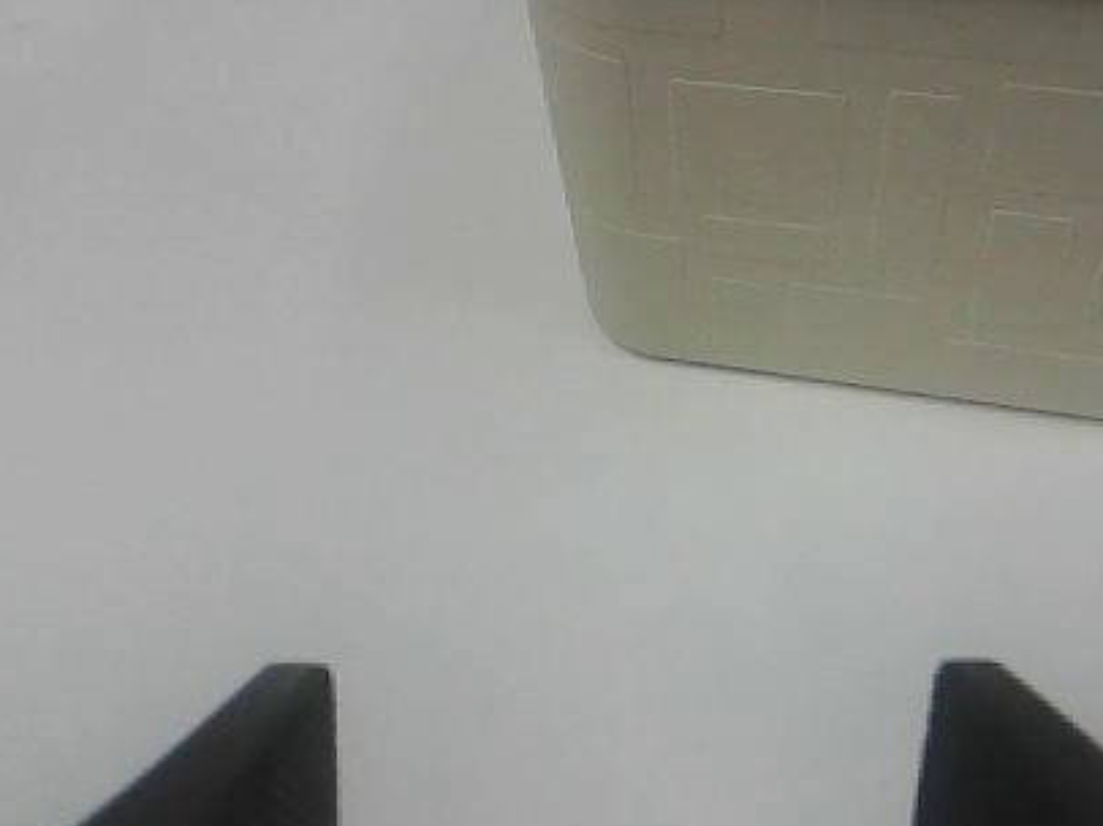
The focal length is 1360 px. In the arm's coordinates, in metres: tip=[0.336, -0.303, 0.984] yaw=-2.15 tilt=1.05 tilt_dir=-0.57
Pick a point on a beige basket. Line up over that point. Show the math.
Beige basket: at (952, 129)
Going straight down, the gripper lands: below the picture
Error right in the picture: about 0.087 m
Error up in the picture: about 0.225 m
Picture right, in the arm's axes = (cos(yaw), sin(yaw)) = (cos(-2.15), sin(-2.15)) = (-0.547, -0.837)
Picture up, in the arm's axes = (-sin(yaw), cos(yaw)) = (0.837, -0.547)
Move = error right * picture right + error up * picture up = 0.087 * (-0.547, -0.837) + 0.225 * (0.837, -0.547) = (0.141, -0.196) m
New position = tip + move = (0.336, -0.303) + (0.141, -0.196) = (0.477, -0.499) m
Distance to move = sqrt(0.141^2 + (-0.196)^2) = 0.241 m
Already lined up (within 0.02 m)? 0.241 >= 0.02, so no
